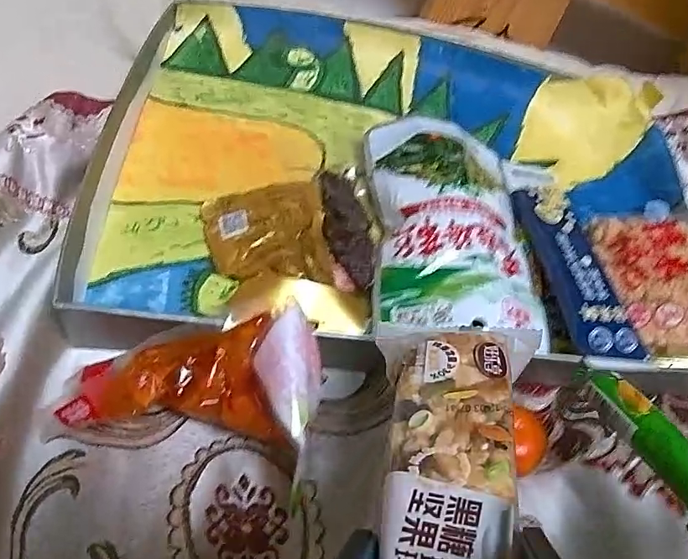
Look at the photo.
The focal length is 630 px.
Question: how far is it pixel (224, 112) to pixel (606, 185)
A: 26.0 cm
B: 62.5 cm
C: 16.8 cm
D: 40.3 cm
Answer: A

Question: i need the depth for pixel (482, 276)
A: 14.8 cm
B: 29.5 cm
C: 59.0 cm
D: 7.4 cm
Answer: B

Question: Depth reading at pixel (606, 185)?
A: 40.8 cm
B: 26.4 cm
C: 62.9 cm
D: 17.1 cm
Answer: A

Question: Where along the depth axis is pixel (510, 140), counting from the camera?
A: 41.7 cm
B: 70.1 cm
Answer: A

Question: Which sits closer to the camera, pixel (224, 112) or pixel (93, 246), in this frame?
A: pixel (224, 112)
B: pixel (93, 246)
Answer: B

